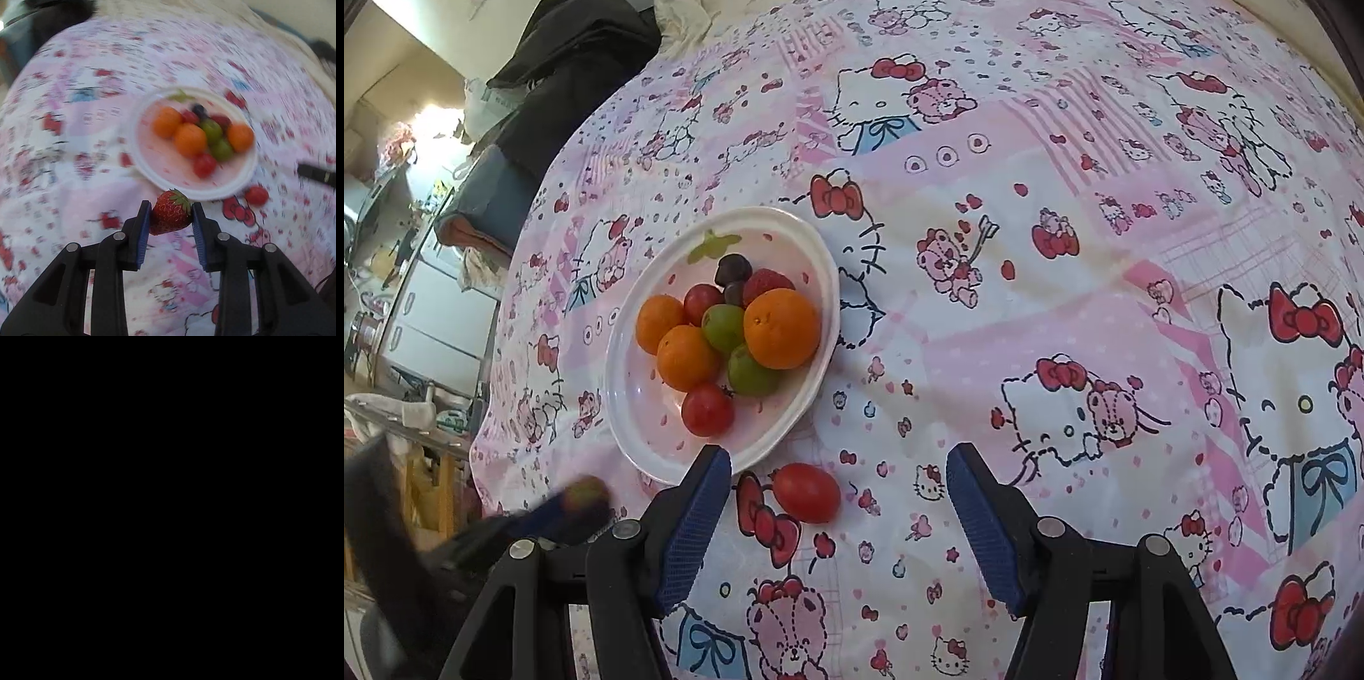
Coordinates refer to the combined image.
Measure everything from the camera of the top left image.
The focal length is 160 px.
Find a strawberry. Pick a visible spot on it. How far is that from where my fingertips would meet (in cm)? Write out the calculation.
Where the fingertips would meet: at (170, 207), depth ≈ 13.1 cm
Strawberry: at (171, 211), depth ≈ 10.4 cm
Forward = object depth − fingertip depth = 10.4 − 13.1 = -2.7 cm
Right of the fingertips ≈ 0.0 cm
Down from the fingertips ≈ -0.4 cm
Total distance = √(forward² + right² + down²) = √((-2.7)² + 0.0² + (-0.4)²) = 2.7 cm
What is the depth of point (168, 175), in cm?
20.6
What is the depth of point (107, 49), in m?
0.31
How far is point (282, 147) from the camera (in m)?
0.25
